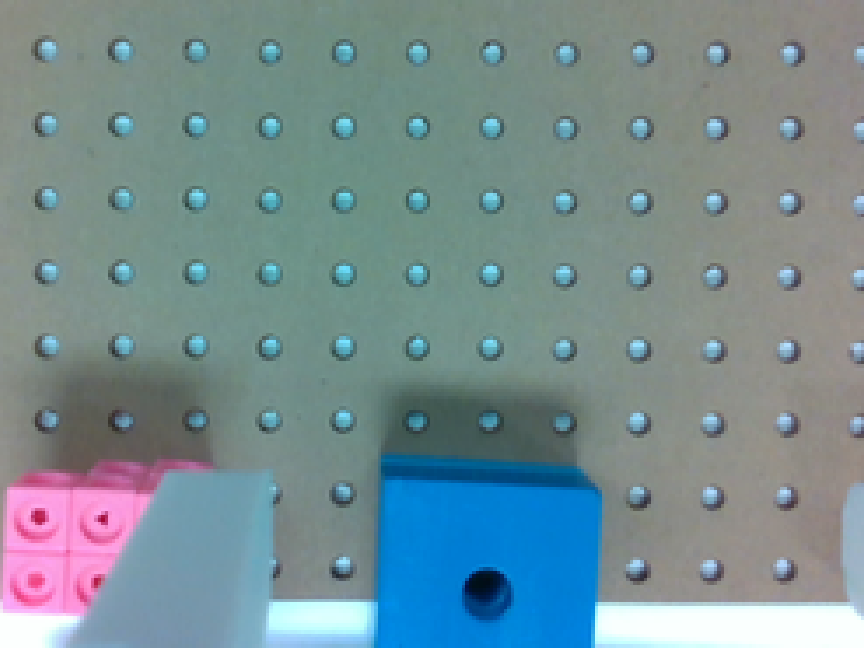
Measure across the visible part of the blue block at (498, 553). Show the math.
Actual size: about 6.7 cm
Edges: (378, 550), (598, 557)
Size in pixels = sqrt((598 - 378)^2 + (557 - 550)^2) = 220 px
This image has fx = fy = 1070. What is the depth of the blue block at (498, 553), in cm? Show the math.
Distance from the camera = focal length * actual size / size in pixels = 1070 * 6.7 / 220 = 32.6 cm
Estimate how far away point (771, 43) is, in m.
0.360
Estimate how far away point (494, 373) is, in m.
0.360
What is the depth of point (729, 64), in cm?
36.0
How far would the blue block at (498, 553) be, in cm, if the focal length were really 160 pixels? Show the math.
Distance from the camera = focal length * actual size / size in pixels = 160 * 6.7 / 220 = 4.9 cm
